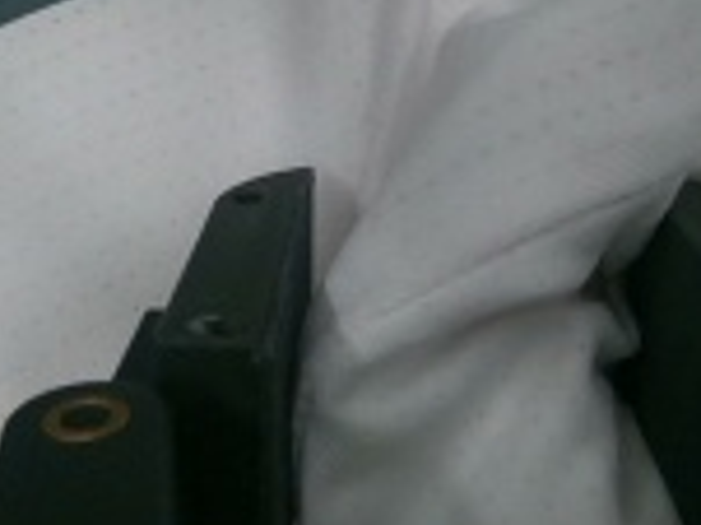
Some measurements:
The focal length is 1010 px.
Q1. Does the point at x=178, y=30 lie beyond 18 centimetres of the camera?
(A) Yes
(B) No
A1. (B) No

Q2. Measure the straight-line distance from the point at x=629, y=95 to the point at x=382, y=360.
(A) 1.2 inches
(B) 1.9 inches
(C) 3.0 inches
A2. (A) 1.2 inches

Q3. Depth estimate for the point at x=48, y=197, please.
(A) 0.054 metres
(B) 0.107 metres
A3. (B) 0.107 metres

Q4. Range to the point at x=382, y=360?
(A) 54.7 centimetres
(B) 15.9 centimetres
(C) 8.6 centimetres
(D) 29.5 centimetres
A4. (C) 8.6 centimetres

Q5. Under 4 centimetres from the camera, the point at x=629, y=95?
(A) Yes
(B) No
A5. (B) No

